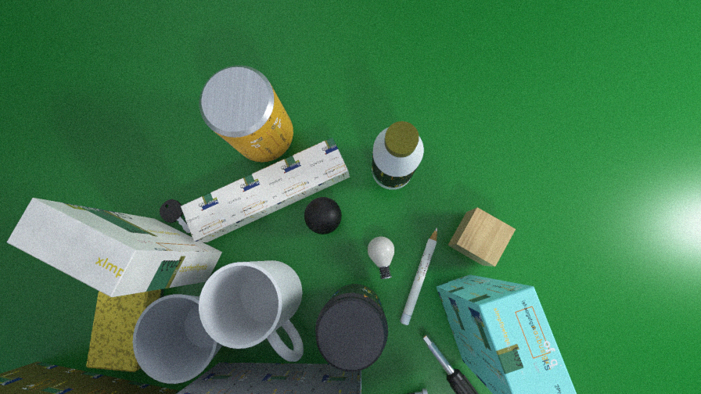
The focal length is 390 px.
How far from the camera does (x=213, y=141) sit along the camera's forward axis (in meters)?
0.486

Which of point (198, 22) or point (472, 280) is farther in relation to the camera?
point (198, 22)

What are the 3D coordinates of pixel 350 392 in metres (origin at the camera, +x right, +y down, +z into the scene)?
(0.000, 0.176, 0.351)

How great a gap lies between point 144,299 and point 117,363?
70 mm

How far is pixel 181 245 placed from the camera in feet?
1.272

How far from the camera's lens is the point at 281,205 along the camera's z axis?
0.456 meters

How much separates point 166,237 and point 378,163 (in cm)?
22.6

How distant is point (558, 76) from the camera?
0.481m

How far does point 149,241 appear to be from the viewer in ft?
1.106

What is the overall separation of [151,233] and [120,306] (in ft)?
0.364

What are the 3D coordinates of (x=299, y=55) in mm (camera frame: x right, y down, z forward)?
(-66, -181, 499)

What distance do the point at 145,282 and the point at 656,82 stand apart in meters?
0.603

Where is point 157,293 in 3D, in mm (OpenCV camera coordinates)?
(-221, 111, 446)

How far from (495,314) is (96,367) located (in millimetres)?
410

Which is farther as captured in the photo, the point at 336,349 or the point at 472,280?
the point at 472,280

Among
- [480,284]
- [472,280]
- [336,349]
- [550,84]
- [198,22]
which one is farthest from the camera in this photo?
[198,22]

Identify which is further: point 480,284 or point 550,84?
point 550,84

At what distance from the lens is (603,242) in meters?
0.450

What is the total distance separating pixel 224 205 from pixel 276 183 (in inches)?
2.46

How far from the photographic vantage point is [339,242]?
0.462 meters

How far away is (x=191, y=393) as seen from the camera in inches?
13.59

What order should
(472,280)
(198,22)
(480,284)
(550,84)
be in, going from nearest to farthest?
1. (480,284)
2. (472,280)
3. (550,84)
4. (198,22)

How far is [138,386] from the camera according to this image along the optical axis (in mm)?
435
